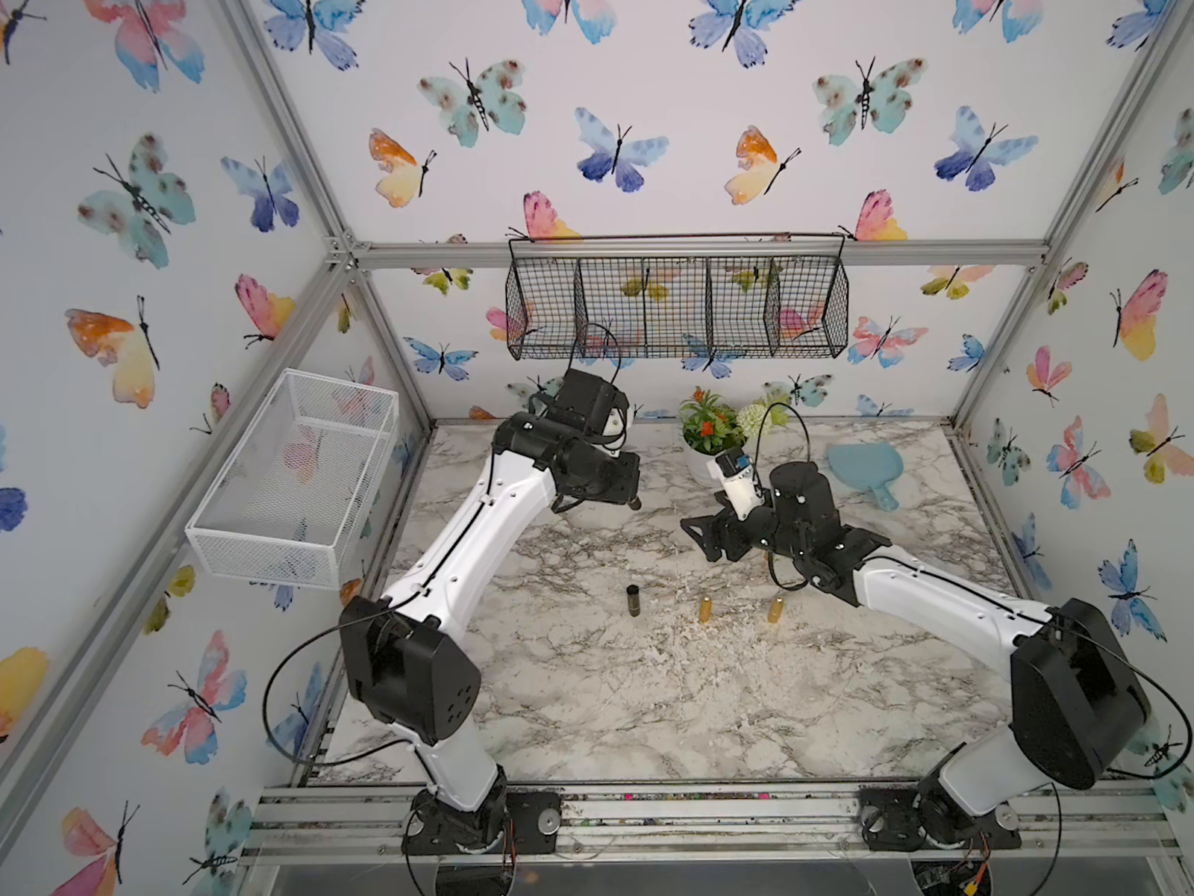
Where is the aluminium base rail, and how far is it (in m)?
(291, 821), 0.763 m
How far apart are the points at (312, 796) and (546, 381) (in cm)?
80.6
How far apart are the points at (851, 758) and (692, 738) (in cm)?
23.0
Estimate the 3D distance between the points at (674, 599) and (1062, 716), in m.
0.61
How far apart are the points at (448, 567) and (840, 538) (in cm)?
43.6
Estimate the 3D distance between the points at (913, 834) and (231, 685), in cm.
91.4
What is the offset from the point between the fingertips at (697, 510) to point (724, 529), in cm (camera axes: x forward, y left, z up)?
-10.3, -3.0, -1.9
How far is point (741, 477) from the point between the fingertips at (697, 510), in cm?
13.1
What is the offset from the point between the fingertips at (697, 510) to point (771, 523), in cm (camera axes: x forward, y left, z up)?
-11.6, -8.9, -0.9
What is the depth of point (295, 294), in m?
0.86
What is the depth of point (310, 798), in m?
0.78
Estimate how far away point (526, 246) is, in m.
0.96
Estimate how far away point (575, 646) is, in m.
0.92
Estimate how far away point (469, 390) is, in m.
1.20
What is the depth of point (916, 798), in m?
0.76
